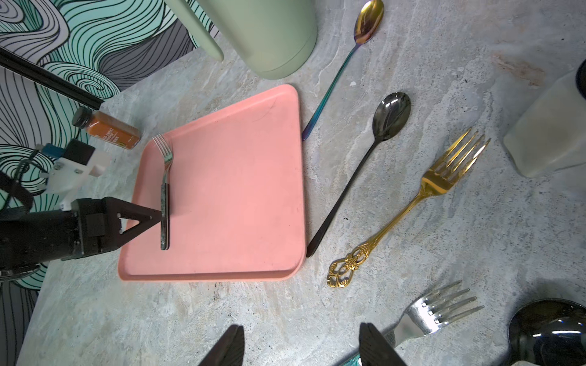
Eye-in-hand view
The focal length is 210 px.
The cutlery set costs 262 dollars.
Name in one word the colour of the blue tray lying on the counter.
Pink
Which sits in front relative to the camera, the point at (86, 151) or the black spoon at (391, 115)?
black spoon at (391, 115)
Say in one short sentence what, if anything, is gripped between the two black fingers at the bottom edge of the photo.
The two fingers are spread apart and don't appear to be gripping anything.
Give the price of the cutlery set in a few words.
262 dollars
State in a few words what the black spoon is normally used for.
Stirring or eating food
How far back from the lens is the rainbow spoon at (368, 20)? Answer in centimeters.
25.6
